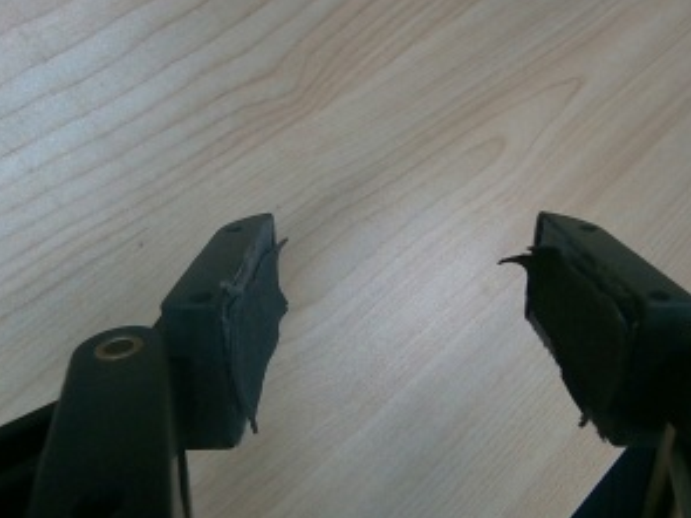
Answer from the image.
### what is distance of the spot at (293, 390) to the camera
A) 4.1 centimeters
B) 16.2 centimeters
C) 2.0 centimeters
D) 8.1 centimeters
B

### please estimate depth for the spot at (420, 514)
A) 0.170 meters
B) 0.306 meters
A

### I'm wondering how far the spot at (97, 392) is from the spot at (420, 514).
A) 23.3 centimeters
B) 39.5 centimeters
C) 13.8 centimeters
C

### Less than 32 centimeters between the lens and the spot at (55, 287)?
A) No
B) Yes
B

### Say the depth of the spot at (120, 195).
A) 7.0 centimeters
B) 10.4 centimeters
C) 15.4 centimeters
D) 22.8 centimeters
C

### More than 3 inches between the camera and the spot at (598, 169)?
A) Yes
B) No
A

